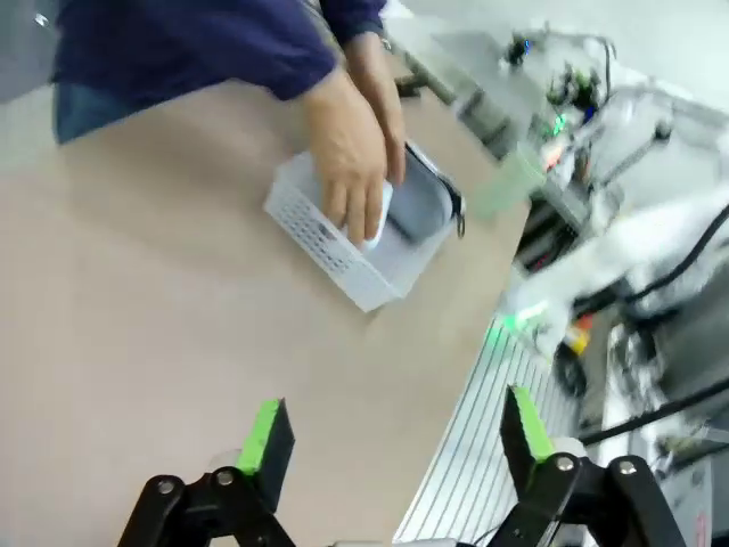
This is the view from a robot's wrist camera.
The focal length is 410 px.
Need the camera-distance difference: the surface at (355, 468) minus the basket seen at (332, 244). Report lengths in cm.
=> -7 cm
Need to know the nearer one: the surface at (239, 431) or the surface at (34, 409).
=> the surface at (34, 409)
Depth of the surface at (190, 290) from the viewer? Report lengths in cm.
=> 41 cm
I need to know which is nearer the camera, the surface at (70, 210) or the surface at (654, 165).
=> the surface at (70, 210)
